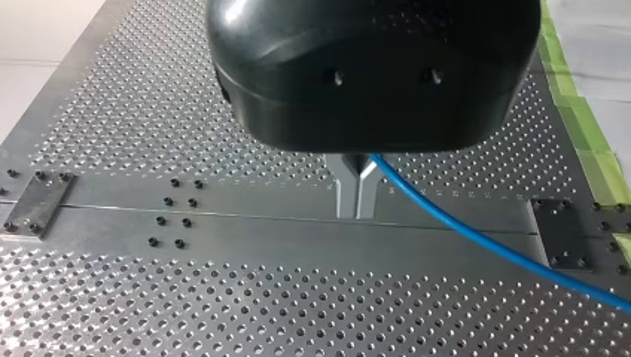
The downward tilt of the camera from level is 48°.
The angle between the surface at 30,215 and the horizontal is 2°.
